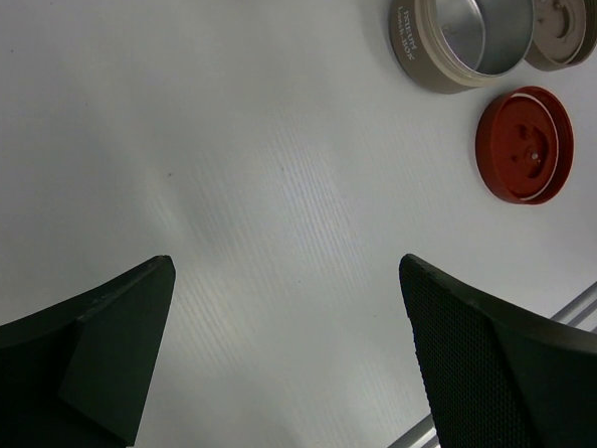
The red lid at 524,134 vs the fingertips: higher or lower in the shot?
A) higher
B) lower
A
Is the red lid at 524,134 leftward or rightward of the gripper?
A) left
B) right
B
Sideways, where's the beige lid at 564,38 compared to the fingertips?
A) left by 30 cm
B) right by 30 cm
B
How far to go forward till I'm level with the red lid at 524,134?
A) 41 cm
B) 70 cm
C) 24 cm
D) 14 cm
C
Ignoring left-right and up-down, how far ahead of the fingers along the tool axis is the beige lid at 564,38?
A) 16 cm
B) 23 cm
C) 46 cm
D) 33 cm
D
